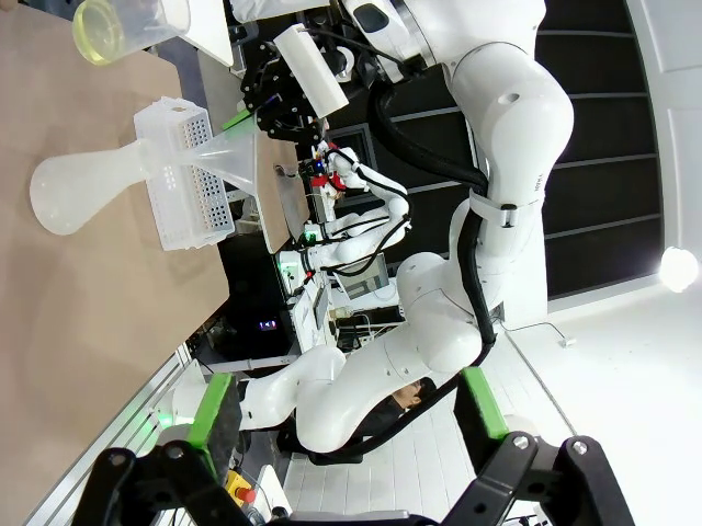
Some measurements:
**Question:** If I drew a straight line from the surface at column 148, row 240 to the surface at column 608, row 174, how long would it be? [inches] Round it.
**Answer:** About 206 inches, straight-line.

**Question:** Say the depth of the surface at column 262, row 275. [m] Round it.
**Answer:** Close to 1.90 meters.

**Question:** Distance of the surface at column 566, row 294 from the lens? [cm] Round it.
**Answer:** Its depth is about 473 centimeters.

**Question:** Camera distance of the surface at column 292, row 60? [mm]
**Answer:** About 270 millimeters.

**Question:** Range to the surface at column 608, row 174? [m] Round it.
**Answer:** That's 4.20 meters.

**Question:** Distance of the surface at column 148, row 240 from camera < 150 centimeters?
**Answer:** Yep.

